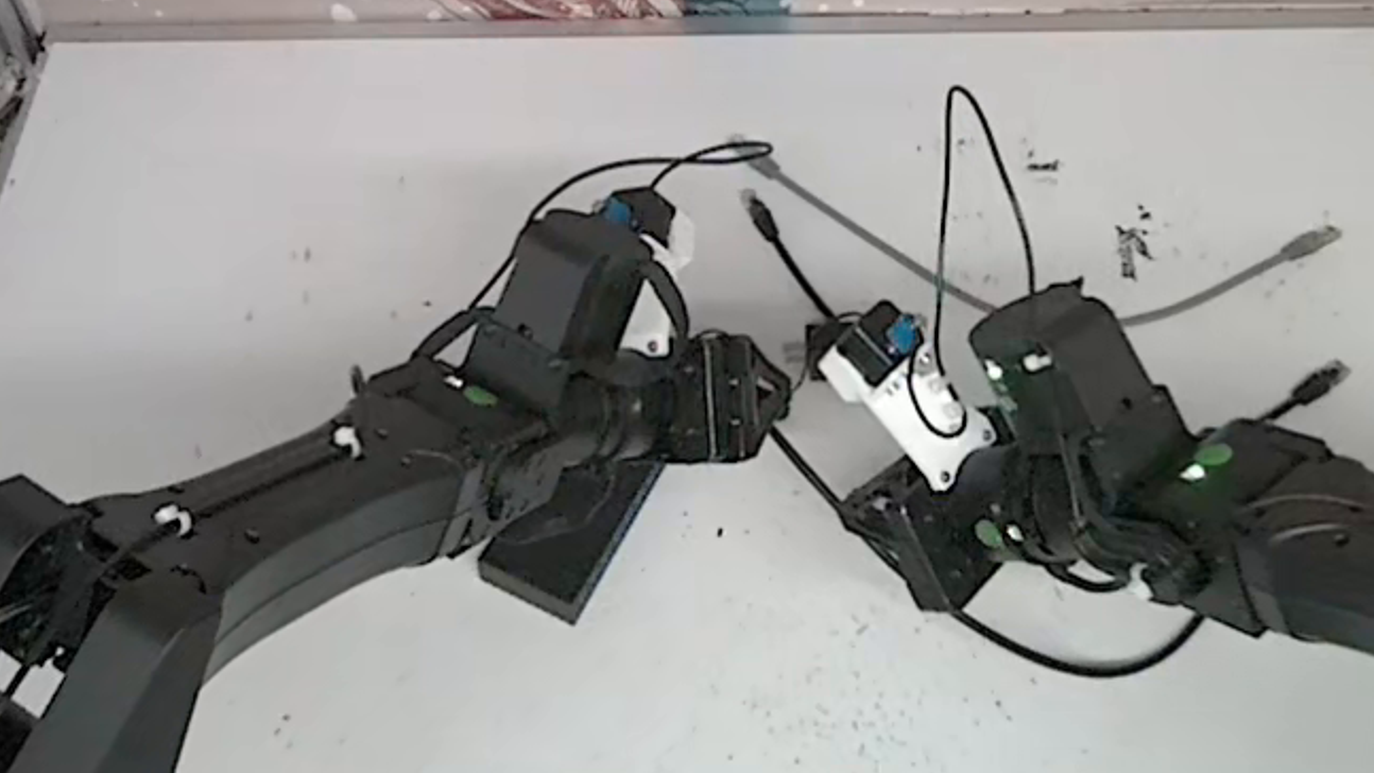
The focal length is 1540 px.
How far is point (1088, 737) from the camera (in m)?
0.878
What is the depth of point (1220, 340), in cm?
107.3
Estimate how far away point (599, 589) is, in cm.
93.3
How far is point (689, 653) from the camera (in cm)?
90.4
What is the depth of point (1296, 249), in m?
1.099
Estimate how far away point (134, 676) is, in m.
0.460
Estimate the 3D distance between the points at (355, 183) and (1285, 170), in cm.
69.5
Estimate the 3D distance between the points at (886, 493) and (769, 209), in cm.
34.8
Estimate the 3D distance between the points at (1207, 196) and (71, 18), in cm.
91.7
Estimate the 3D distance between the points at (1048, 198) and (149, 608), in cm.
81.4
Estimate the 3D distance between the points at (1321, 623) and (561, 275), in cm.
34.8
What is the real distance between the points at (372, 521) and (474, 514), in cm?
7.5
